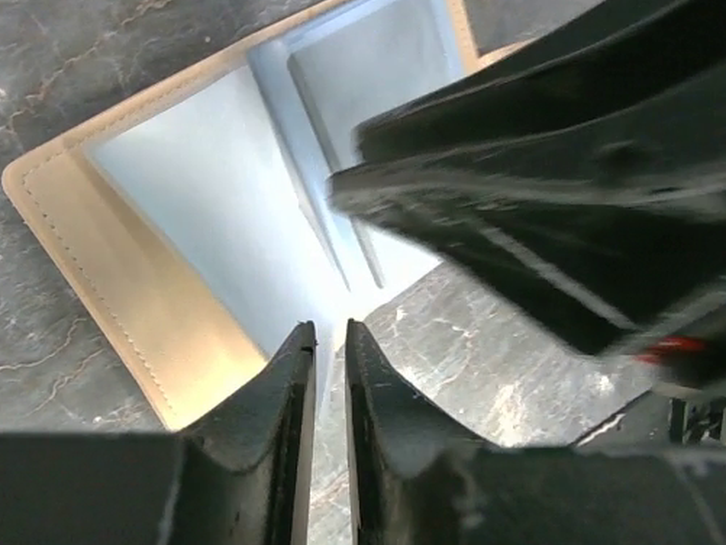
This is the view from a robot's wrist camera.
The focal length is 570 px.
Which one's further back, the surface at [454, 434] or the surface at [136, 205]? surface at [136, 205]
does the camera sit more than 10 cm from the surface at [319, 383] Yes.
Estimate the distance between the camera and the surface at [99, 271]. Give it in centimeters. Number only. 15.6
